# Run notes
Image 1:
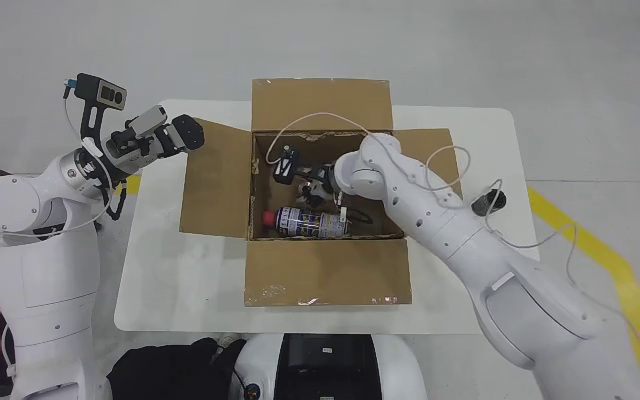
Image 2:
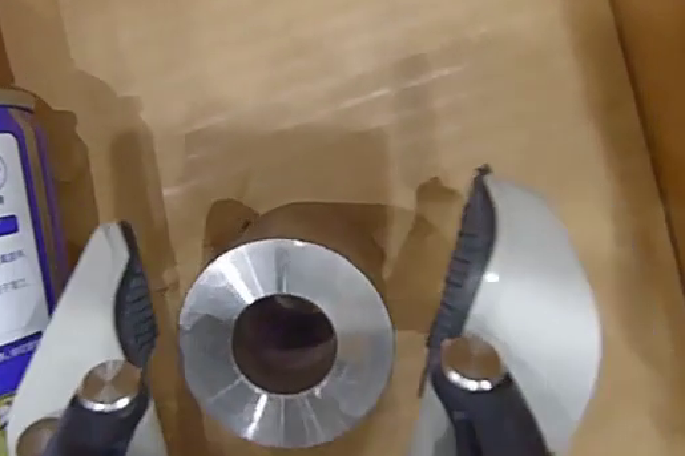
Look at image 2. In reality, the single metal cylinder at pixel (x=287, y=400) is 37 mm wide.
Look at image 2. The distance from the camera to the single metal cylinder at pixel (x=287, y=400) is 110 mm.
